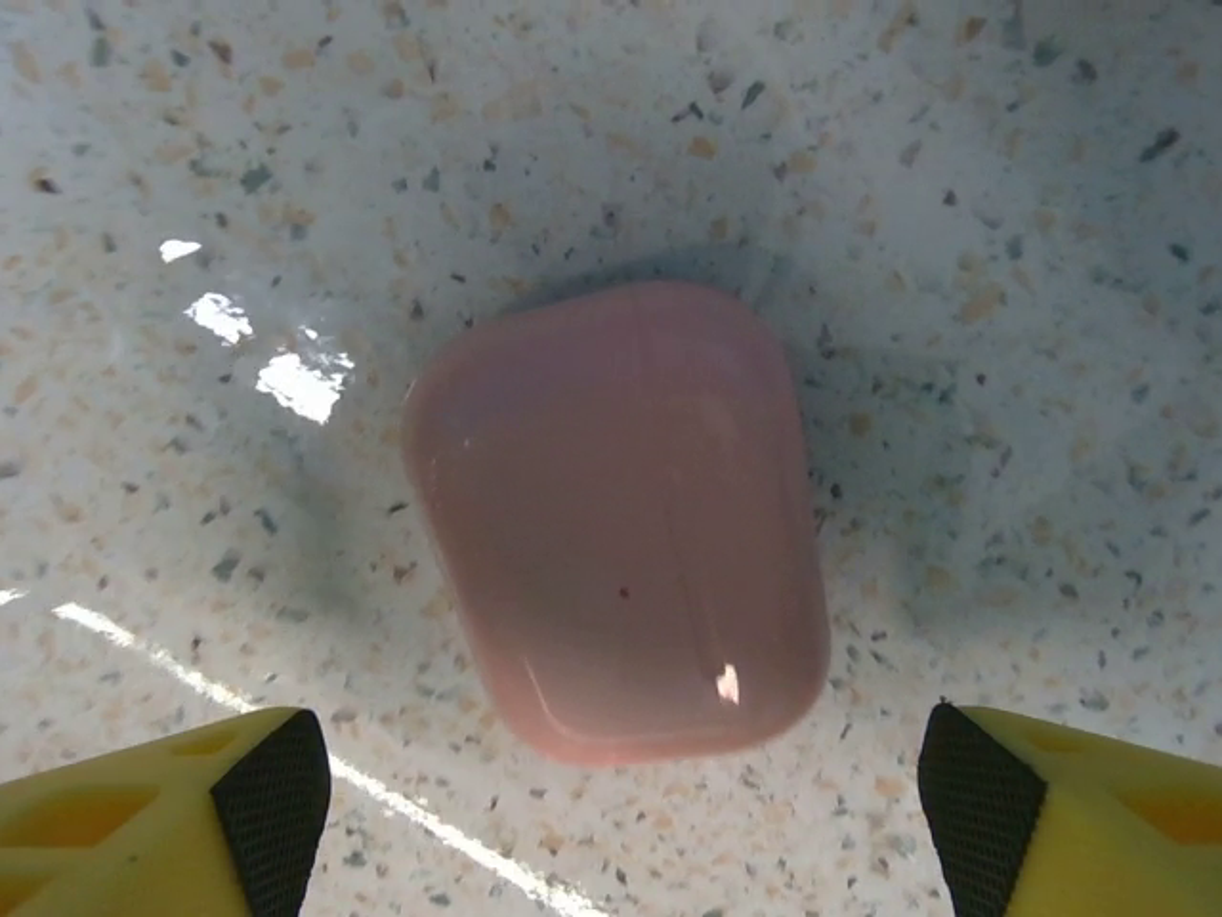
> how wide is the salmon-pink charging case, more than 9 cm? (Y/N)
N
